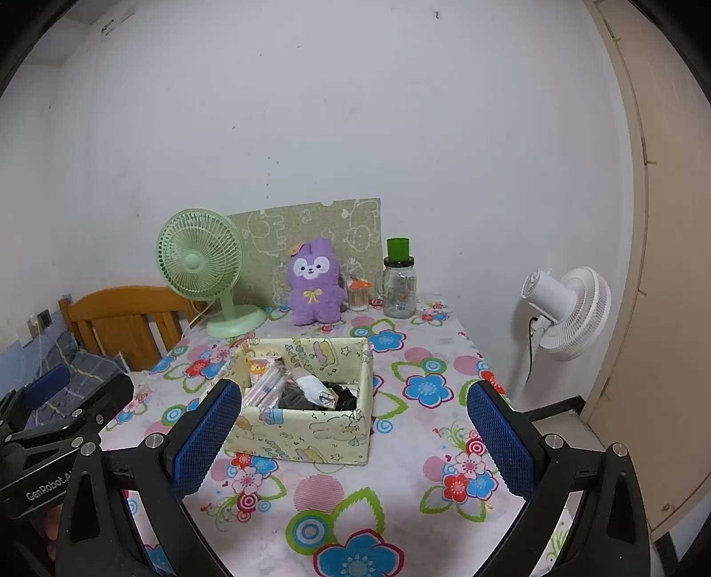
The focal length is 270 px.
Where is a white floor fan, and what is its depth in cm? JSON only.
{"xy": [573, 305], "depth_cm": 57.3}
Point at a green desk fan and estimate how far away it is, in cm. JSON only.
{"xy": [198, 247], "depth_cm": 50.2}
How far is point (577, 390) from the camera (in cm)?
99.7
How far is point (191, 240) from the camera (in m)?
0.496
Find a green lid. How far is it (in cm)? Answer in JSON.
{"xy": [398, 247], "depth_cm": 59.8}
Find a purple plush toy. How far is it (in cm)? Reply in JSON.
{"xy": [317, 297], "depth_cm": 64.4}
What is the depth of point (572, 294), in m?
0.583
